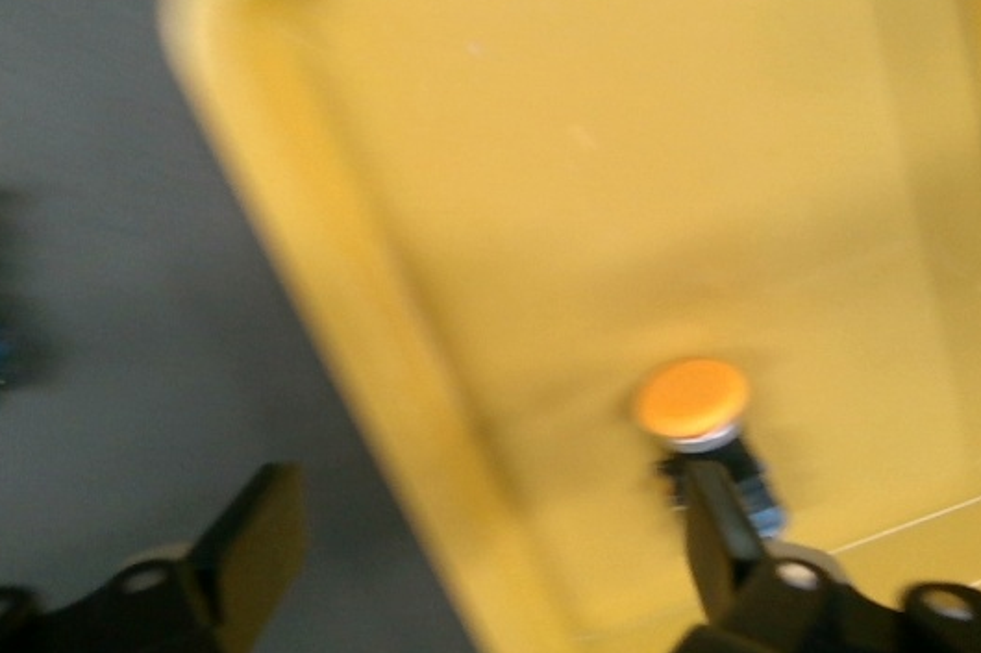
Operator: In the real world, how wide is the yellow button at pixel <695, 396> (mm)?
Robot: 40 mm or so.
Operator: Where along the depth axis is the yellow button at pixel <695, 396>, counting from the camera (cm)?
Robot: Around 24.8 cm.
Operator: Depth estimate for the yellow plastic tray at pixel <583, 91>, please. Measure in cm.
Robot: Somewhere near 24.0 cm.
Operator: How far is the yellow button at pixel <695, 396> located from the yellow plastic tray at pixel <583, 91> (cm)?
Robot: The distance is about 11.1 cm.
